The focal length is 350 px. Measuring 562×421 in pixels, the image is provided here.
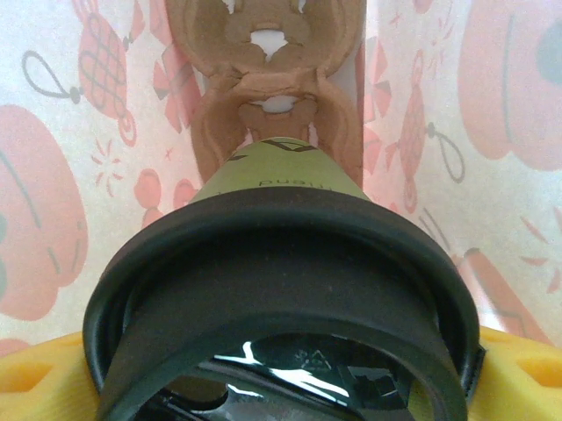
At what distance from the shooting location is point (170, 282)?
65mm

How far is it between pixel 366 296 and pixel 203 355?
1.10 inches

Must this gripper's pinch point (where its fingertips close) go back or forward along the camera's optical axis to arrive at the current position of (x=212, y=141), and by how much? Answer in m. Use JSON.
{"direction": "forward", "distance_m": 0.121}

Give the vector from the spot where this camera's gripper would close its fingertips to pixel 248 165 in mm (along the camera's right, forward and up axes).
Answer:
(-10, 11, 49)

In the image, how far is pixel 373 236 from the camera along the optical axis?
63mm

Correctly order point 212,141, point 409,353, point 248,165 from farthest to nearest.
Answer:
point 212,141, point 248,165, point 409,353

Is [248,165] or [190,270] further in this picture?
[248,165]

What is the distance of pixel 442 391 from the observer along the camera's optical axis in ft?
0.204

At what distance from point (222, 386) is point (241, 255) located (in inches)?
1.26

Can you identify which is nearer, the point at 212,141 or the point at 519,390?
the point at 519,390

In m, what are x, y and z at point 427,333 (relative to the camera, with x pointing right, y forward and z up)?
(0.026, 0.060, -0.021)

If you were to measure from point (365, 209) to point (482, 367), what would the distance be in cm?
4.4

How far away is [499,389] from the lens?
67 mm

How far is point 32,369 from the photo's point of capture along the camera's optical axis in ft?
0.226

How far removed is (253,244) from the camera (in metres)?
0.064

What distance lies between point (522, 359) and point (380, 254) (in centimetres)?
3.6

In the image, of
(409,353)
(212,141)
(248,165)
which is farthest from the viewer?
(212,141)

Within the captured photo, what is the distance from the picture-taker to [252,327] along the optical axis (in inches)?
2.07

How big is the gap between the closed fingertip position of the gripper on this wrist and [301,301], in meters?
0.045

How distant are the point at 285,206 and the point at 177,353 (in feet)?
0.098

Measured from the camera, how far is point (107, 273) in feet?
0.217

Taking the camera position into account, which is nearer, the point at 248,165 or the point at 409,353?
the point at 409,353

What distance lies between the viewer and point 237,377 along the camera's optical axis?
0.213 ft

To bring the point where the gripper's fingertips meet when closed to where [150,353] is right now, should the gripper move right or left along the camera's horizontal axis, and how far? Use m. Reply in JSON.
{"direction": "left", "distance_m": 0.022}

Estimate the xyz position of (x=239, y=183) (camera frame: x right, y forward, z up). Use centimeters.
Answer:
(-0.9, 8.6, 0.7)

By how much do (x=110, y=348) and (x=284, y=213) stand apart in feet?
0.171

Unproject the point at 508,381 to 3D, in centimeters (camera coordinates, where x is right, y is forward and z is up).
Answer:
(4.4, 6.4, -3.2)
